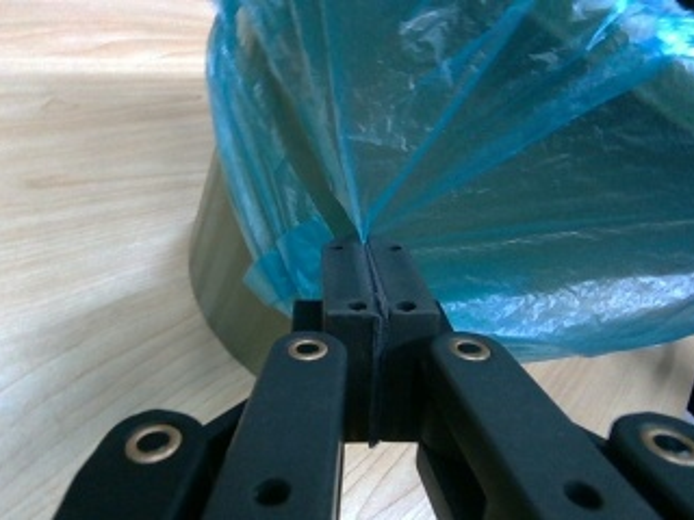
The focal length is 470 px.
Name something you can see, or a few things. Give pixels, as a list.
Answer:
- film [510, 163]

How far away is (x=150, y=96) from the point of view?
31.7 cm

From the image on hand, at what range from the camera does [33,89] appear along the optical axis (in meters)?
0.269

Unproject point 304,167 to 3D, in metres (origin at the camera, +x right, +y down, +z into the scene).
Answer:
(-0.012, -0.026, 0.131)

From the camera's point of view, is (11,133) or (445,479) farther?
(11,133)

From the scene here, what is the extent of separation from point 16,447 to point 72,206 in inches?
4.78

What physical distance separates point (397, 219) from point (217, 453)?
82 millimetres

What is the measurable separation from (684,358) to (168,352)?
0.473 metres

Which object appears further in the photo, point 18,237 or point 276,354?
point 18,237

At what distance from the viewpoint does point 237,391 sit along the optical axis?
0.723 ft

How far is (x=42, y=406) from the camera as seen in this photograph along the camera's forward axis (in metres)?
0.176

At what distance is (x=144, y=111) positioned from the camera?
11.98 inches

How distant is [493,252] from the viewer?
13.3 centimetres

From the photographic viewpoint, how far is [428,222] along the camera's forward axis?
130mm

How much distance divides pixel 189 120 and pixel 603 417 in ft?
1.186

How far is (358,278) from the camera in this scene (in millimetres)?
93

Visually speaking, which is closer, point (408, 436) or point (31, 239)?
point (408, 436)

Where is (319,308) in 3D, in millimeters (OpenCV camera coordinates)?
(-5, 9, 92)
